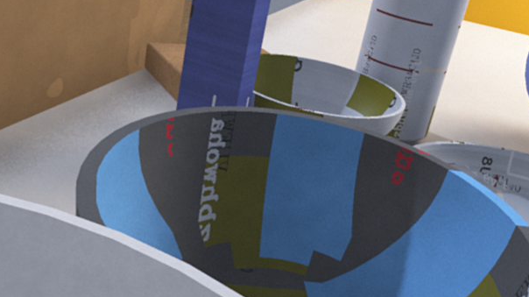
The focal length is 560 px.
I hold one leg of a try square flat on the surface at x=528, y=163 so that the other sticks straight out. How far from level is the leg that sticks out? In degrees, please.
22
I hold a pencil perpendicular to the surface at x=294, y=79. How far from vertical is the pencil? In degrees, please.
62
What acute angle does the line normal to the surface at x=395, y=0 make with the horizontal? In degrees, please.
0
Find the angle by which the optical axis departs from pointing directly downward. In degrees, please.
66
